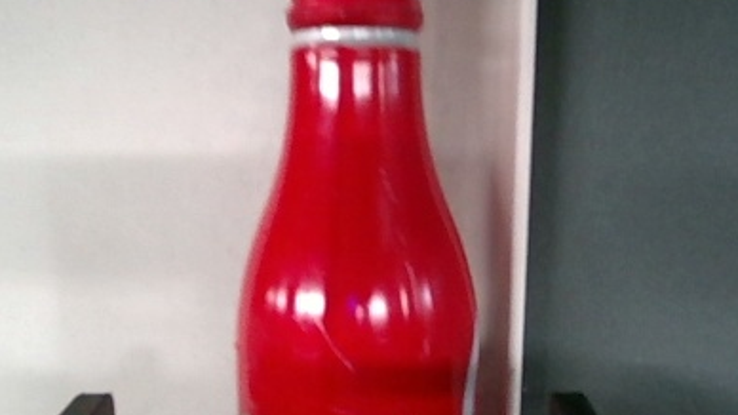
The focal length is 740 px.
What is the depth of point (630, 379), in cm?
18.1
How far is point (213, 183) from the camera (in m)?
0.20
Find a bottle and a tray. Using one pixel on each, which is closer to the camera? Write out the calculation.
Bottle: pixel (362, 326), depth ≈ 14.9 cm
Tray: pixel (40, 79), depth ≈ 20.9 cm
Comparison: 14.9 < 20.9
Closer to the camera: bottle
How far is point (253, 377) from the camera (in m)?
0.16
